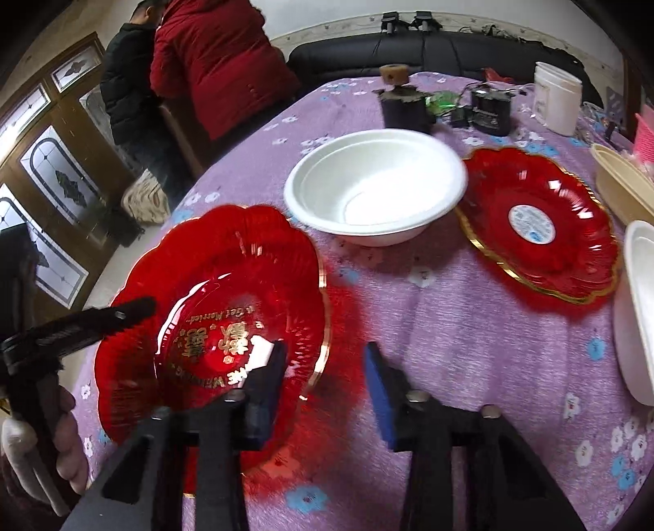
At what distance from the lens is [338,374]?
0.14 m

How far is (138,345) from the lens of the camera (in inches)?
6.65

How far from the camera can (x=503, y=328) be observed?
120mm

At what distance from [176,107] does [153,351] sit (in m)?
1.18

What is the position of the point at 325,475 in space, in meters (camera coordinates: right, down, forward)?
(0.001, 0.105, 0.107)

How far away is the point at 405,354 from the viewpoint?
0.439 ft

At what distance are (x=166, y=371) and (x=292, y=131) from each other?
0.35 meters

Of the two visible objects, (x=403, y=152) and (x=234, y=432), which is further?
(x=403, y=152)

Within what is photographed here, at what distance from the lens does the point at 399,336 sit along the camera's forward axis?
0.459 ft

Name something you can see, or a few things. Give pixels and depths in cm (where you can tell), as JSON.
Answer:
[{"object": "table", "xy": [470, 327], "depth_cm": 12.8}, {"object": "beige dish", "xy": [621, 184]}, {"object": "white bowl", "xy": [376, 184], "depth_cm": 20.3}]

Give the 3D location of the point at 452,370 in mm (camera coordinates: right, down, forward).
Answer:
(72, 49, 120)

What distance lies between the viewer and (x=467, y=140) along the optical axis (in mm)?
221

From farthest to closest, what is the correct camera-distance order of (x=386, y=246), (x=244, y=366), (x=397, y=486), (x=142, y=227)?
(x=142, y=227) → (x=386, y=246) → (x=244, y=366) → (x=397, y=486)

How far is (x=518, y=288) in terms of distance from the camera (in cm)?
12.8

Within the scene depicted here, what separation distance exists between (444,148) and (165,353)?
0.914 feet

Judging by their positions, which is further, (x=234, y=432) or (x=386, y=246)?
(x=386, y=246)

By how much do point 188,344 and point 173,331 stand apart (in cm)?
2.6

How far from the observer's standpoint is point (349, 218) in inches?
7.80
